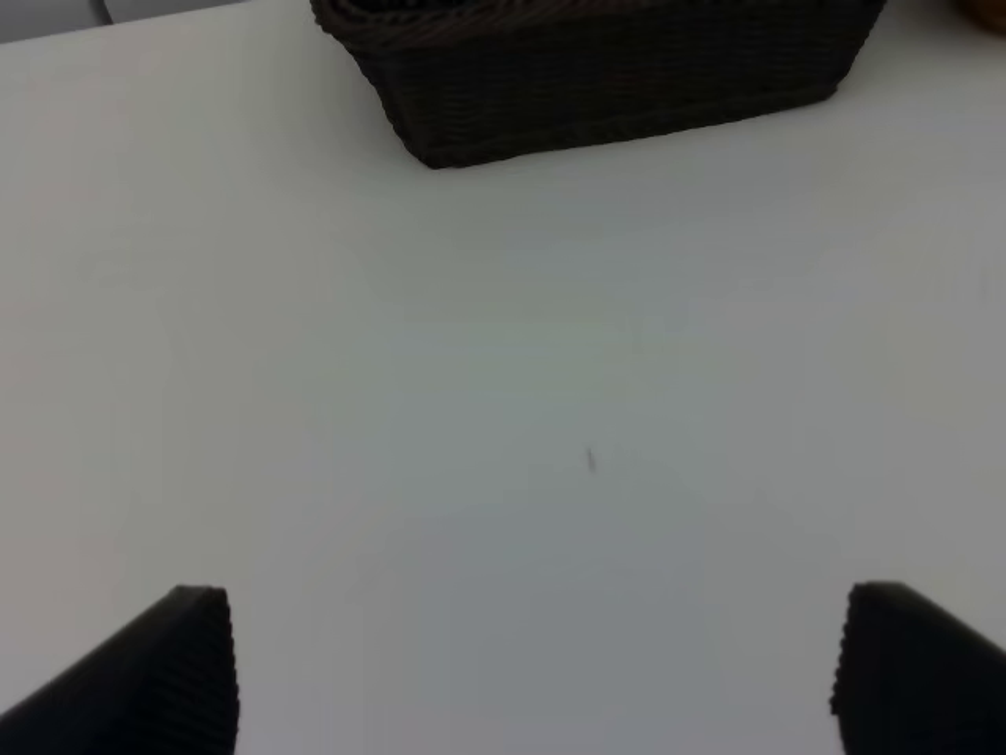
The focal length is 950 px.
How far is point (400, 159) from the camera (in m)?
0.51
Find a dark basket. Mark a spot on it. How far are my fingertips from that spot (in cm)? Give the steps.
Where the fingertips would meet: at (540, 616), depth ≈ 12.4 cm
Dark basket: at (613, 81), depth ≈ 47.2 cm
Forward = object depth − fingertip depth = 47.2 − 12.4 = 34.8 cm
Right of the fingertips ≈ 4.6 cm
Down from the fingertips ≈ -17.9 cm
Total distance = √(forward² + right² + down²) = √(34.8² + 4.6² + (-17.9)²) = 39.4 cm
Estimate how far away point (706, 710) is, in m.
0.34
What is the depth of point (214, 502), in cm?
39.7
